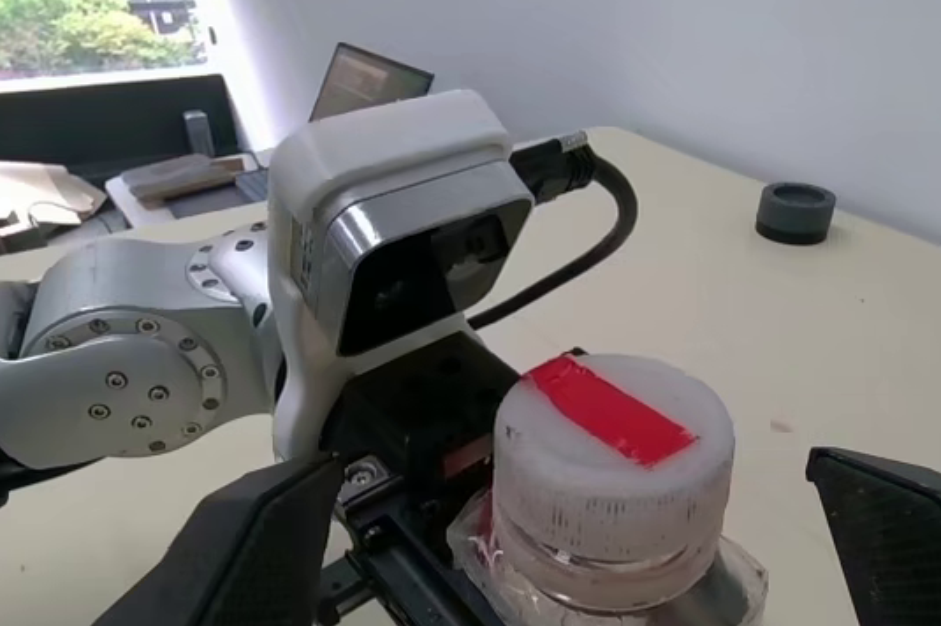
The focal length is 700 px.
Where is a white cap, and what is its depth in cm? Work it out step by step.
Location: (609, 531)
Opposite edges: (495, 482), (729, 482)
Size in the image = 729 - 495 = 234 px
Physical size ≈ 4.0 cm
Distance from the camera = focal length × physical size / size in the image = 700 × 4.0 / 234 = 12.0 cm
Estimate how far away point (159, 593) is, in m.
0.07
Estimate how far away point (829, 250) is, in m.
0.63
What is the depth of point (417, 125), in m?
0.14
